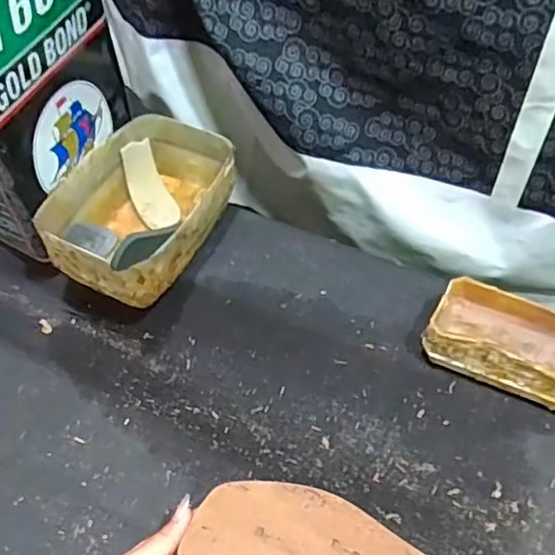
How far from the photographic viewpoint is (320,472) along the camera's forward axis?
0.47 m

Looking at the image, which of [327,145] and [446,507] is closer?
[446,507]

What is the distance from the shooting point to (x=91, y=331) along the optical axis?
0.58 meters

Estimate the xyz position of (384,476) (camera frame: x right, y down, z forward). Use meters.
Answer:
(0.085, 0.160, 0.473)

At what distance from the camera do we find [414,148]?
723mm

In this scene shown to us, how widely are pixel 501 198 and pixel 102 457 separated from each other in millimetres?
512

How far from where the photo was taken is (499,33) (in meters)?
0.59

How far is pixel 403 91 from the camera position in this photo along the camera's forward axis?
2.232 ft

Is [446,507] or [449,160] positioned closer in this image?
[446,507]

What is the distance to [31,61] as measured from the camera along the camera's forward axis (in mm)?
488

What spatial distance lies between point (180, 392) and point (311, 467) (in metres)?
0.14

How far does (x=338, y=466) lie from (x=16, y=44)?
1.326 feet

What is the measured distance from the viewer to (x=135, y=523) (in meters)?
0.42

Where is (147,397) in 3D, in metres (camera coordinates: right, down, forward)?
(-0.113, 0.104, 0.506)

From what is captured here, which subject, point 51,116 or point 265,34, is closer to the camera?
point 51,116

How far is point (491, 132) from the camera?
66.2 centimetres

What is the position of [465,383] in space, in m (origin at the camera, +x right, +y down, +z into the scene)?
(0.150, 0.088, 0.496)

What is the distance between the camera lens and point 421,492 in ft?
1.52

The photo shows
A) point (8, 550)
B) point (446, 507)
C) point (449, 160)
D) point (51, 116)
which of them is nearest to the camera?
point (8, 550)

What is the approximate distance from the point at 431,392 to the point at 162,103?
0.58 meters

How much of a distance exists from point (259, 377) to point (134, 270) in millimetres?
144

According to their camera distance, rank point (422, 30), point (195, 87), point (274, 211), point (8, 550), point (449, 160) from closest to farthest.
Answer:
point (8, 550), point (422, 30), point (449, 160), point (195, 87), point (274, 211)

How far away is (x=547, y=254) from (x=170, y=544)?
55.9 centimetres
